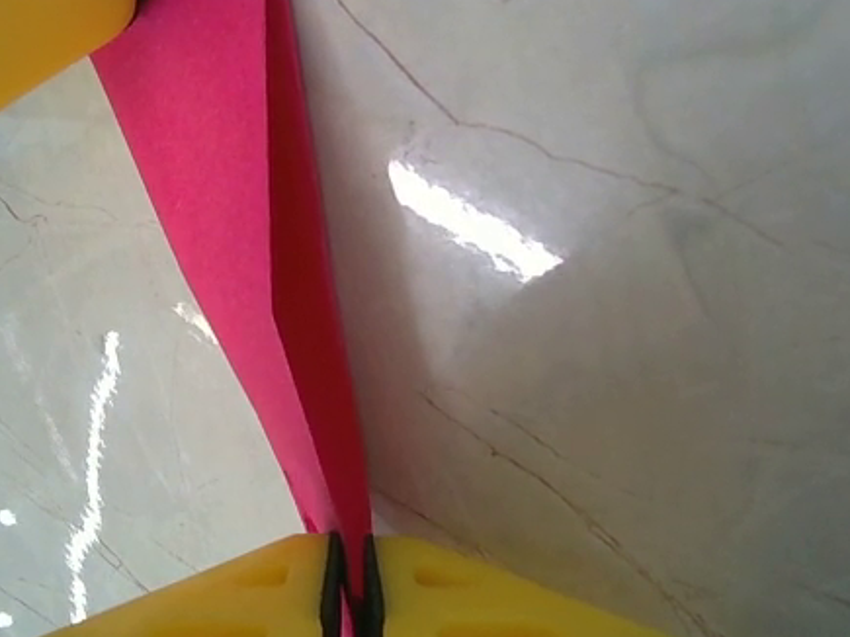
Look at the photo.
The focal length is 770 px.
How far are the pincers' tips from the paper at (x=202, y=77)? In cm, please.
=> 6.2 cm, roughly.
